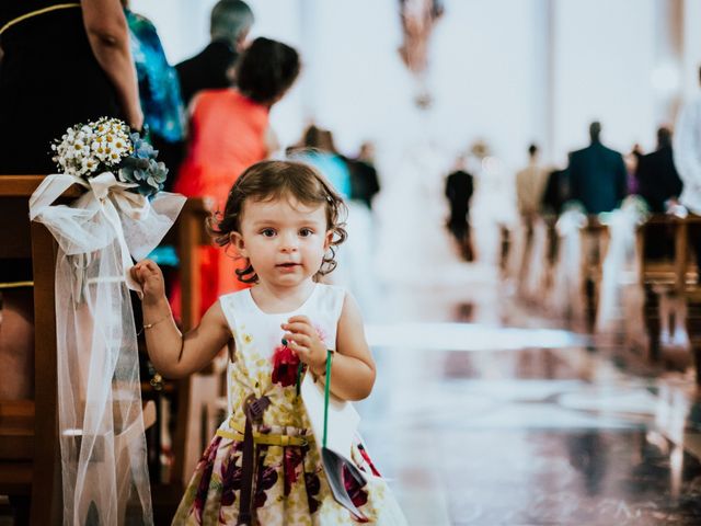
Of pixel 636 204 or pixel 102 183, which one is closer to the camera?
pixel 102 183

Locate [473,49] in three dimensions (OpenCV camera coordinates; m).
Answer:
(2.16, -3.73, 16.92)

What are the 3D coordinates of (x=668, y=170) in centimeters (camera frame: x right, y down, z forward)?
(248, -72, 754)

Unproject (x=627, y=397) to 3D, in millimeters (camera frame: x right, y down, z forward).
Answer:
(1273, 618, 4449)

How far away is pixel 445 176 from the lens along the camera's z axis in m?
15.4

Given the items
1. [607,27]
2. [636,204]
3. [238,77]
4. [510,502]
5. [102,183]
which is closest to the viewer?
[102,183]

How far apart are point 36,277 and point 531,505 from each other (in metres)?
1.53

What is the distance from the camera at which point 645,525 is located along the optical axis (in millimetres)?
2539

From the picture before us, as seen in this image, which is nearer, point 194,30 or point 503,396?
point 503,396

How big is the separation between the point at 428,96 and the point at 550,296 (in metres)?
7.80

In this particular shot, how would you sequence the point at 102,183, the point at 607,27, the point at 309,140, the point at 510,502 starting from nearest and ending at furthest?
the point at 102,183 → the point at 510,502 → the point at 309,140 → the point at 607,27

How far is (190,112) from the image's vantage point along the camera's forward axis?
159 inches

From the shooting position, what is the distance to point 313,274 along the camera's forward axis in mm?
2002

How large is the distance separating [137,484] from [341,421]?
457 millimetres

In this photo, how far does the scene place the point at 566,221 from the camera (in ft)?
31.1

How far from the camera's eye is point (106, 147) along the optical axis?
6.11ft

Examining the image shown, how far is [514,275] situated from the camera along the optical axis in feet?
43.8

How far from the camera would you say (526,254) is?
11312mm

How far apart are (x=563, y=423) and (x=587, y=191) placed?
536 centimetres

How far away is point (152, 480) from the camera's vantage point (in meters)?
3.01

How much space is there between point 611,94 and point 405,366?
11.4 m

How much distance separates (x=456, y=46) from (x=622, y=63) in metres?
2.92

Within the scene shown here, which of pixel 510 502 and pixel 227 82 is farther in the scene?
pixel 227 82
